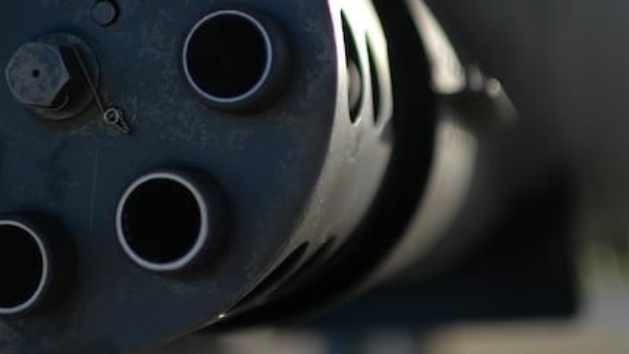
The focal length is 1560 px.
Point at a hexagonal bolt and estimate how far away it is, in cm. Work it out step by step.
Pixel: (47, 79)
Edge pixels: (12, 59), (87, 101)
Size in pixels = √((87 − 12)² + (101 − 59)²) = 86 px
Actual size ≈ 3.3 cm
Distance from the camera = focal length × actual size / size in pixels = 1560 × 3.3 / 86 = 59.9 cm
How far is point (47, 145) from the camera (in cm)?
62.4
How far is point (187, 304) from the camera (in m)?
0.588
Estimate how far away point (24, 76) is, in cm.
60.1
